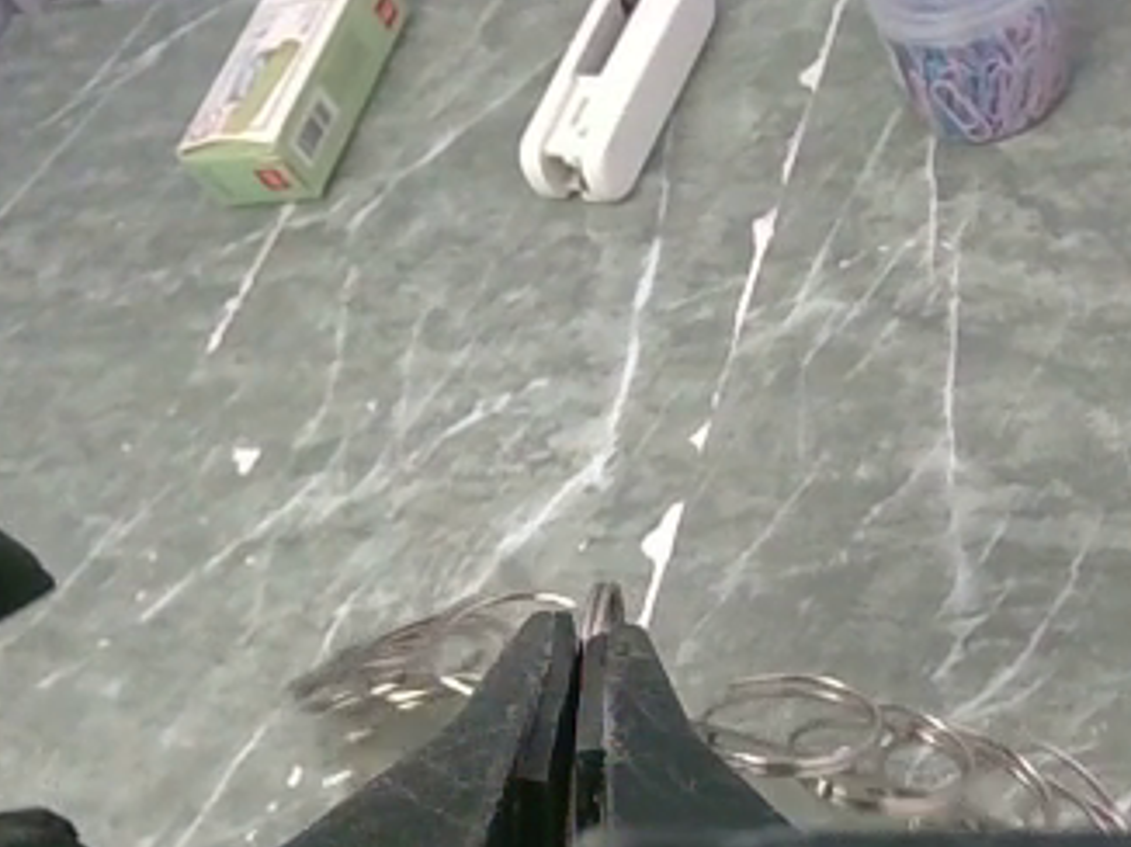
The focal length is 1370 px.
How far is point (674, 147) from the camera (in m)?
0.506
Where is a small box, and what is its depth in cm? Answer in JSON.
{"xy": [272, 130], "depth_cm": 54.7}
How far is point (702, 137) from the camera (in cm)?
50.4
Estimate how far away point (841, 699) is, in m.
0.370
